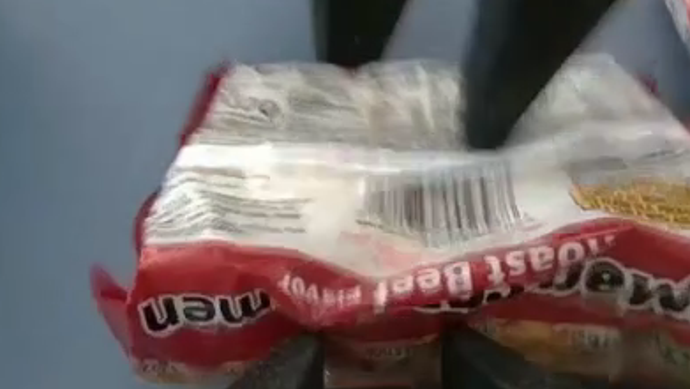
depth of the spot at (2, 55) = 9.4 in
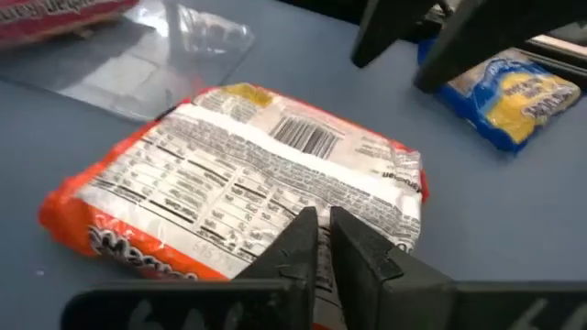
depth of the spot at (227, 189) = 4.5 in
